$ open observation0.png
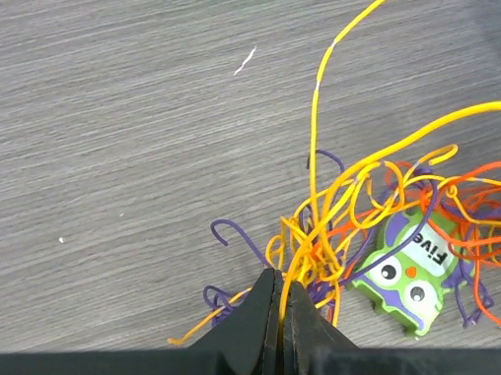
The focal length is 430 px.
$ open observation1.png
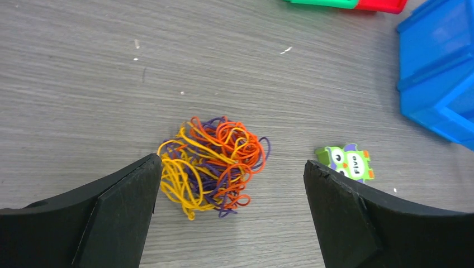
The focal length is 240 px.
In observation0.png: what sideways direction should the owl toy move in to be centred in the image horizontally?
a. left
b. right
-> a.
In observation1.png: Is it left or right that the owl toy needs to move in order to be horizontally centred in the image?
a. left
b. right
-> a.
